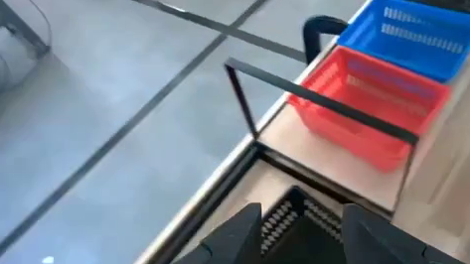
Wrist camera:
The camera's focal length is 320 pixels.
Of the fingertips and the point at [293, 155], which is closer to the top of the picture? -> The point at [293, 155]
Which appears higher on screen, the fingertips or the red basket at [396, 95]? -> The red basket at [396, 95]
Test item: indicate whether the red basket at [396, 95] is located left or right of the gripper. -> Right
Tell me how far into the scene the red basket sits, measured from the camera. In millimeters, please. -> Around 414 millimetres
